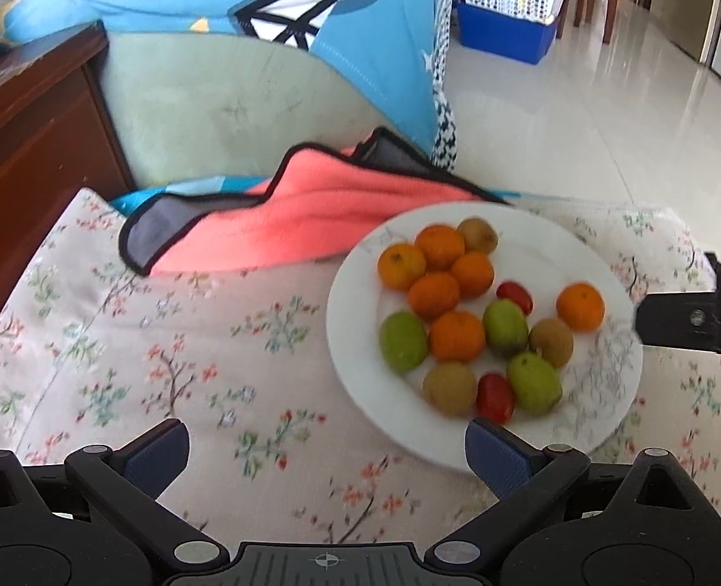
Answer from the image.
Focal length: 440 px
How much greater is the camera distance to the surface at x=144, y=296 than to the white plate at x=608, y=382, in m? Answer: about 0.074 metres
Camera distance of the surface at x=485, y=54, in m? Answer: about 1.514 metres
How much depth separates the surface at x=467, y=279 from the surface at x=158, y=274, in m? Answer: about 0.047 metres
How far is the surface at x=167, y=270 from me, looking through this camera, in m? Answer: about 0.312 metres
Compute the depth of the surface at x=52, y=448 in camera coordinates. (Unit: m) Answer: about 0.220 metres
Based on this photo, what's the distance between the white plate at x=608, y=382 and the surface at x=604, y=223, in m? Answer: about 0.178 metres
